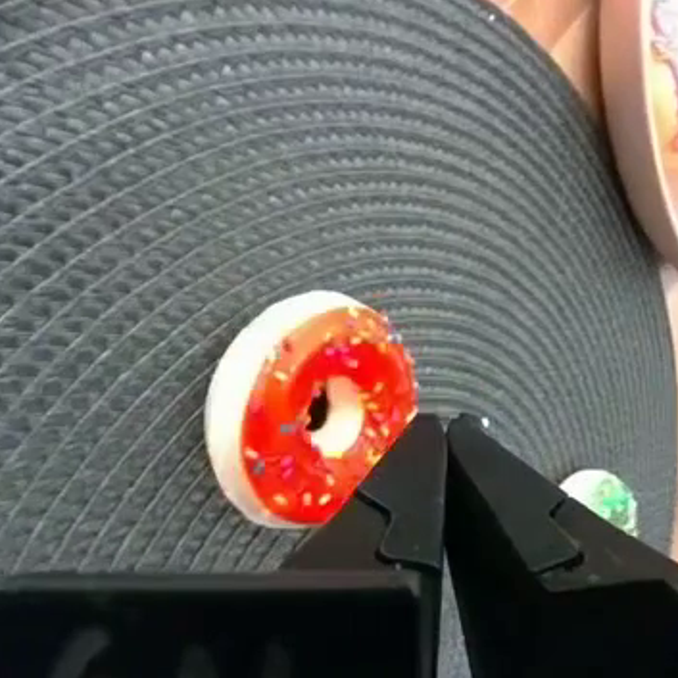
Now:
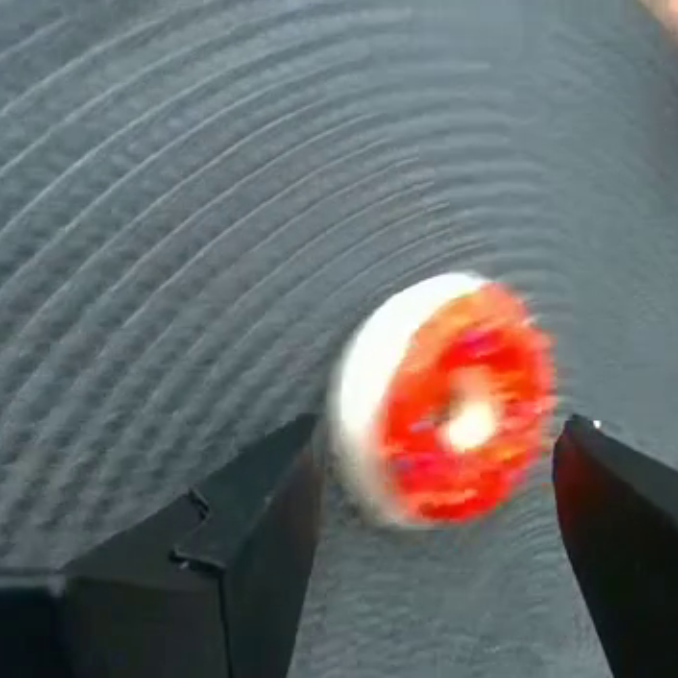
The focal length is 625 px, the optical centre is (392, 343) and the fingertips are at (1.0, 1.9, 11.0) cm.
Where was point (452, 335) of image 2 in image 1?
[319, 347]
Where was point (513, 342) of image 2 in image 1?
[380, 357]
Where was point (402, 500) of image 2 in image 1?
[264, 501]
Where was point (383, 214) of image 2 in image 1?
[265, 230]
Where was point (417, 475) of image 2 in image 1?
[280, 478]
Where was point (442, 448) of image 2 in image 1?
[305, 454]
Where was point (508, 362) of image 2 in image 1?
[373, 374]
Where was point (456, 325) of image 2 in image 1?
[323, 339]
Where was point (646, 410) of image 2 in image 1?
[524, 419]
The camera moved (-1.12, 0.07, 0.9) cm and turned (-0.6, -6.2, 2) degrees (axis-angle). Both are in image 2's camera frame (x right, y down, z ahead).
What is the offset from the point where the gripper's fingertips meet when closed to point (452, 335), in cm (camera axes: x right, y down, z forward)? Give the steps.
Same point in image 1: (319, 347)
Lens distortion: small
With the camera's turn undone = (319, 347) rotated by (0.6, 6.2, -2) degrees = (387, 342)
Shift in x = 387 - 452 = -65 px
Pixels from centre = 387 - 392 = -5 px
Depth = (focal length * move right - pixels from centre * move ahead) / shift = (625 * (-1.12) - (-5) * 0.9) / (-65) = (-700 - (-4.5)) / (-65) = -695.5 / (-65) = 10.7 cm
Right of the camera = (x - centre x) * depth / focal length = (452 - 392) * 10.7 / 625 = 1.0 cm
Down from the camera = (y - centre y) * depth / focal length = (335 - 343) * 10.7 / 625 = -0.1 cm
Offset = (right, down, depth) - fingertips = (1.0, -0.1, 10.7) - (1.0, 1.9, 11.0) = (0.0, -2.0, -0.3) cm
Is that point where the fingertips would close? no
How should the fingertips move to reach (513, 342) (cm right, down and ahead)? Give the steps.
Same point in image 1: (380, 357)
Lens distortion: small
With the camera's turn undone = (380, 357) rotated by (0.6, 6.2, -2) degrees = (448, 350)
Shift in x = 448 - 513 = -65 px
Pixels from centre = 448 - 392 = 56 px
Depth = (focal length * move right - pixels from centre * move ahead) / shift = (625 * (-1.12) - 56 * 0.9) / (-65) = (-700 - 50.4) / (-65) = -750.4 / (-65) = 11.5 cm
Right of the camera = (x - centre x) * depth / focal length = (513 - 392) * 11.5 / 625 = 2.2 cm
Down from the camera = (y - centre y) * depth / focal length = (342 - 343) * 11.5 / 625 = 0.0 cm
Offset = (right, down, depth) - fingertips = (2.2, 0.0, 11.5) - (1.0, 1.9, 11.0) = (1.2, -1.9, 0.5) cm
Is that point where the fingertips would close? maybe
